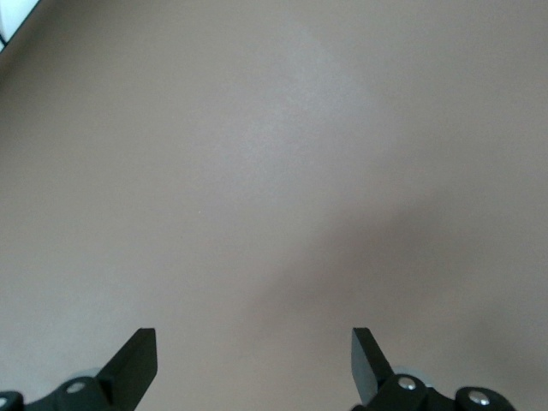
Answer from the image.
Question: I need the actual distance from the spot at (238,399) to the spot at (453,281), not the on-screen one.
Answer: The estimated distance from the spot at (453,281) to the spot at (238,399) is 34.5 centimeters.

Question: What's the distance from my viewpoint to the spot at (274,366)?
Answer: The spot at (274,366) appears at a camera distance of 47.1 centimeters.

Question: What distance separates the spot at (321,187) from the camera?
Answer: Measured from the camera, the spot at (321,187) is 43.2 centimeters away.

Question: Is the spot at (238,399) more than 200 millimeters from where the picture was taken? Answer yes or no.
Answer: Yes

